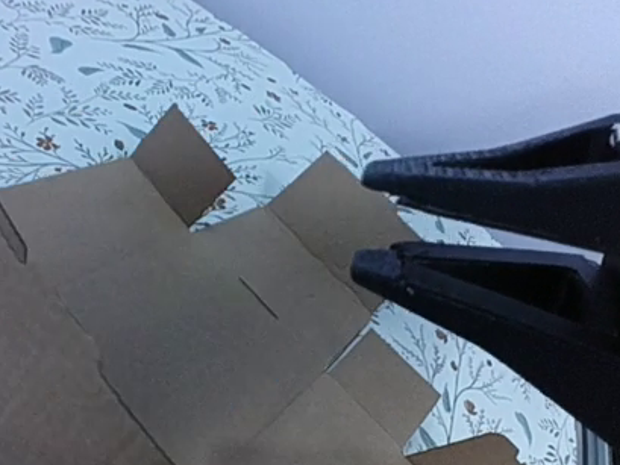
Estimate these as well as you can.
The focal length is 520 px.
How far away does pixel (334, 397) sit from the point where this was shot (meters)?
The depth is 0.243 meters.
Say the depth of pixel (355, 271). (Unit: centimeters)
Roughly 11.5 centimeters from the viewpoint.
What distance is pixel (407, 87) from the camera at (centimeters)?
Estimated at 59.0 centimeters.
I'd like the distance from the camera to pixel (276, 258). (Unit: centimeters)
I'd estimate 29.7 centimeters.
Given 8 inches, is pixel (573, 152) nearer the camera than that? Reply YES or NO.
YES.
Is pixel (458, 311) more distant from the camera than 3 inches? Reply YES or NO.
YES.
